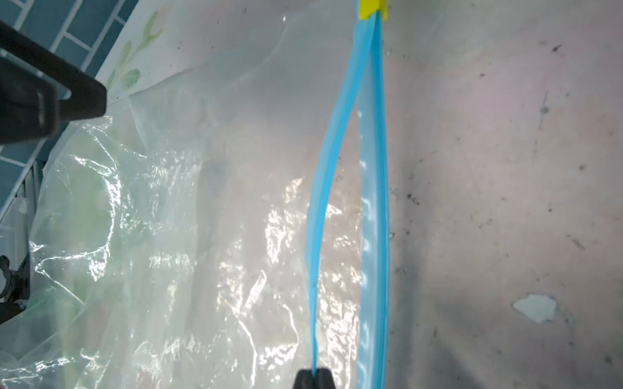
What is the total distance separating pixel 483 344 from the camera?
4.29 inches

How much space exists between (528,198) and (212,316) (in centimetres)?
17.4

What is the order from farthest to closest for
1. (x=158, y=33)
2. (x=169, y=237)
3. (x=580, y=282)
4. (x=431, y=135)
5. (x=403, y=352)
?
(x=158, y=33) → (x=169, y=237) → (x=431, y=135) → (x=403, y=352) → (x=580, y=282)

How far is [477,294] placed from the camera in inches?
4.52

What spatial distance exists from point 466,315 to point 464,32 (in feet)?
0.41

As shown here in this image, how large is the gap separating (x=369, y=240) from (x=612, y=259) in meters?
0.09

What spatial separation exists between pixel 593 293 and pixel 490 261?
0.101 ft

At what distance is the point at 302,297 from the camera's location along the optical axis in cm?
15.4

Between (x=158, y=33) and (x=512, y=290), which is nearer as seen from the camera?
(x=512, y=290)

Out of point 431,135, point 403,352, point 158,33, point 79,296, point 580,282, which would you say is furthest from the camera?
point 158,33

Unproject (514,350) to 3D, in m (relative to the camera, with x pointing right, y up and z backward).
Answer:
(0.073, -0.053, -0.104)

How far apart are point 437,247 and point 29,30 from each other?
59.9cm

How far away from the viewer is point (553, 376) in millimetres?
96

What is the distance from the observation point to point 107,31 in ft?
1.59

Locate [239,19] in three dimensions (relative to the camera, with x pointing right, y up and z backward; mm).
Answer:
(-64, 145, -274)

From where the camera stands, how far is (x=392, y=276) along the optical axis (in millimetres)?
134

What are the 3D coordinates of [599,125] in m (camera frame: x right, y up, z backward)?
(0.106, 0.024, -0.112)

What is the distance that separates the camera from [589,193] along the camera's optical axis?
0.11m

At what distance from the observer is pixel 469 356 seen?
110 millimetres

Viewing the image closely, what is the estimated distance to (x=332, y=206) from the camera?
160 mm

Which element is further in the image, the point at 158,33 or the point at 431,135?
the point at 158,33

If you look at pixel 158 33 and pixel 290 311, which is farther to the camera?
pixel 158 33

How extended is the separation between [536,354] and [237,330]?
0.458 feet
